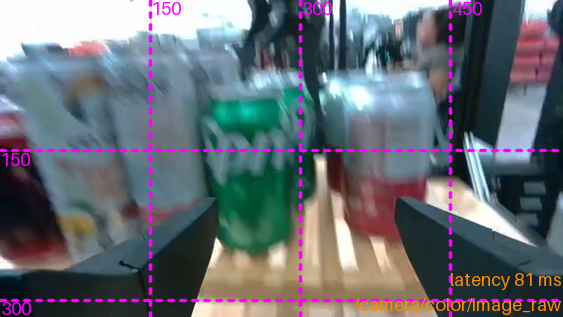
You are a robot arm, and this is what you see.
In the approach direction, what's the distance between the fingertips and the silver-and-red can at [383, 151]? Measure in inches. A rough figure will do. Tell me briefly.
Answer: Approx. 4 inches.
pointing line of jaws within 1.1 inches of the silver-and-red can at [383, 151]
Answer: No.
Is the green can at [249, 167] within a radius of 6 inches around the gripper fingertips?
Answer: Yes.
